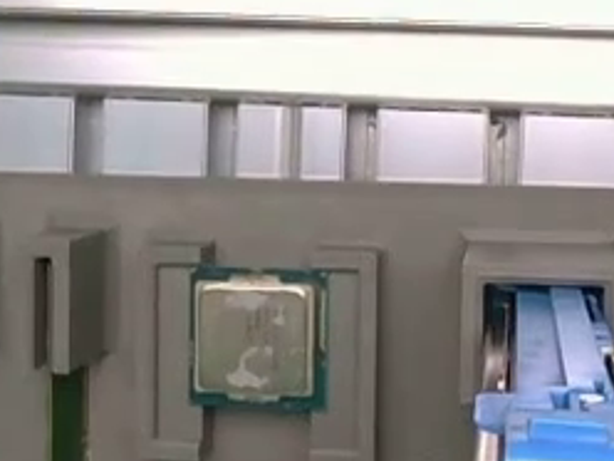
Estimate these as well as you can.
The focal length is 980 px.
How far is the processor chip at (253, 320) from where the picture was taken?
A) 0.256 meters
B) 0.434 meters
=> A)
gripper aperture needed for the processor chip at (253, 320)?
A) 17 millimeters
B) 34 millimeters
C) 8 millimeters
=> B)
